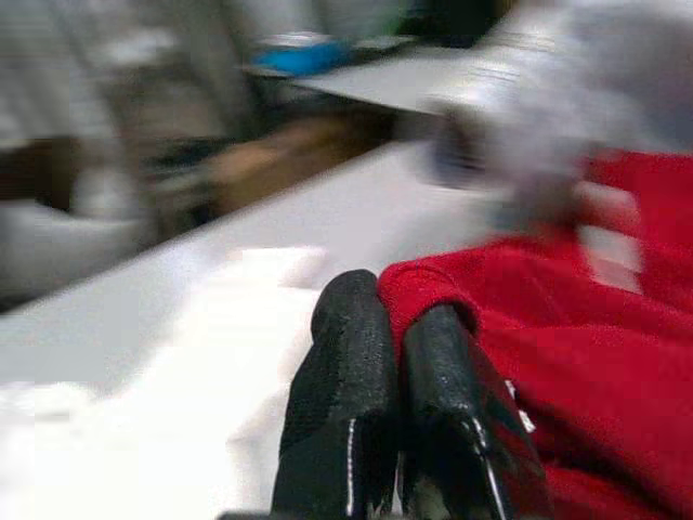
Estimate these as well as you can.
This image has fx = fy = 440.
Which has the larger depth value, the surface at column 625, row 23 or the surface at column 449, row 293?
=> The surface at column 625, row 23
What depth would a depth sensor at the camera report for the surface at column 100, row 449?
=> 30.4 cm
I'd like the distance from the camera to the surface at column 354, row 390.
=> 5.9 cm
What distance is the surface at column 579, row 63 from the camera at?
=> 26.0 cm
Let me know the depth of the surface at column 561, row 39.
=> 26.7 cm
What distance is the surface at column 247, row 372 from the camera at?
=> 35.0 cm
